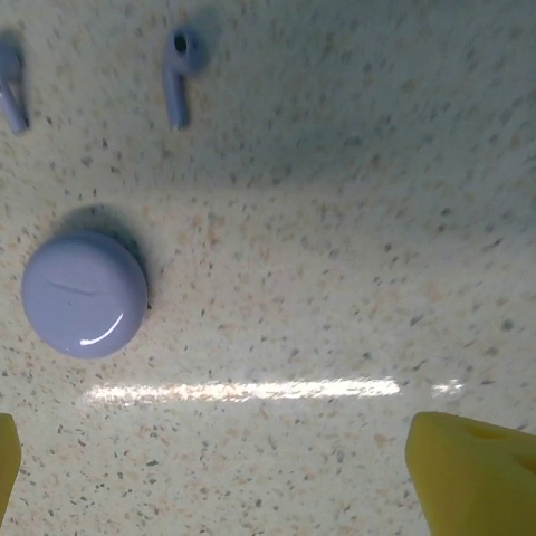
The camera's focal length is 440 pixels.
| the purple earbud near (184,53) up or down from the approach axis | Up. |
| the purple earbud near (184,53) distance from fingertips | 112 mm. |
